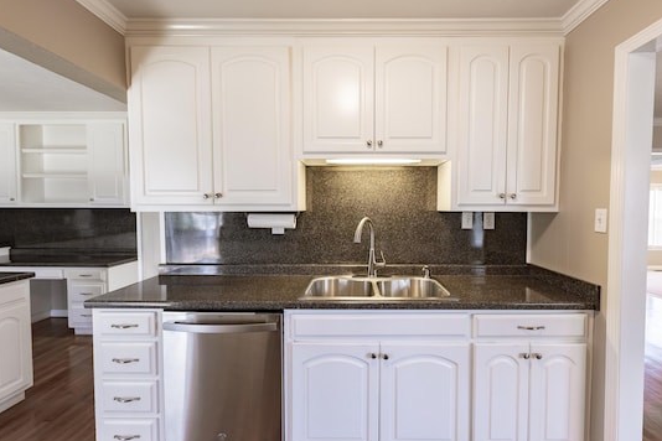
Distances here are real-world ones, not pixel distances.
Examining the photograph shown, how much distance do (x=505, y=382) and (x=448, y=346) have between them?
0.34m

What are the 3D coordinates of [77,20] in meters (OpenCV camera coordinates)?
(-1.25, -1.00, 1.86)

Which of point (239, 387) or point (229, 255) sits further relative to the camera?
point (229, 255)

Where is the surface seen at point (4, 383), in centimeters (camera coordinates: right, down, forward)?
(-212, 106, 249)

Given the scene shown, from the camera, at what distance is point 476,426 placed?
1.79 meters

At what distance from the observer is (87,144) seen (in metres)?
4.14

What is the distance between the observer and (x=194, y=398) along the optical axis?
1869mm

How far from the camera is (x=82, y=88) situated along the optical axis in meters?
3.26

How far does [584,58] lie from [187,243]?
263cm

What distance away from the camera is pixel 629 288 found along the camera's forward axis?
5.08ft

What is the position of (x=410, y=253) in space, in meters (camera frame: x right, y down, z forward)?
(0.56, 0.23, 2.45)

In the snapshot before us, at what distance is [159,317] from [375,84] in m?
1.70

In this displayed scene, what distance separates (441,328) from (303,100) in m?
1.46

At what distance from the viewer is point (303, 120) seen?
209cm

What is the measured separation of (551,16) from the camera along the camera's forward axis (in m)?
1.93

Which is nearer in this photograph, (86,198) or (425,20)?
(425,20)

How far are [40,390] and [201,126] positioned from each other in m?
2.38

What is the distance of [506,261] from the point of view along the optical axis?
2.41 metres

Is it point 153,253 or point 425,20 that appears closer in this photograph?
point 425,20

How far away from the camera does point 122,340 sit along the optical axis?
189 cm

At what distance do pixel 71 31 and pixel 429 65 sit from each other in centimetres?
183

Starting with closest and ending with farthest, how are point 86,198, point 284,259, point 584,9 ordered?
point 584,9 → point 284,259 → point 86,198

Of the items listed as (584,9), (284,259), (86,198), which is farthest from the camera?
(86,198)
